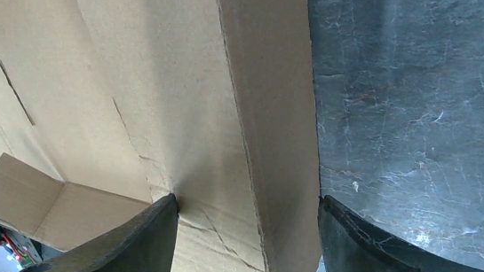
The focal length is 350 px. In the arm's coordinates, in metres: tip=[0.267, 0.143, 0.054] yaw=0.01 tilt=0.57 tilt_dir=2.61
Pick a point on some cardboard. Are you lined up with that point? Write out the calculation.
Cardboard: pixel (157, 67)
Where the gripper would land: (246, 205)
Gap right in the image ≈ -0.022 m
Gap up in the image ≈ 0.061 m
Image right, in the arm's axes = (cos(yaw), sin(yaw)) = (cos(0.01), sin(0.01)) = (1.000, 0.010)
Image up, in the arm's axes = (-sin(yaw), cos(yaw)) = (-0.010, 1.000)
Move = gap right * image right + gap up * image up = -0.022 * (1.000, 0.010) + 0.061 * (-0.010, 1.000) = (-0.023, 0.061) m
New position = tip + move = (0.267, 0.143) + (-0.023, 0.061) = (0.244, 0.204) m
Distance to move = sqrt((-0.023)^2 + 0.061^2) = 0.065 m
Lined up (within 0.02 m)? 0.065 >= 0.02, so no
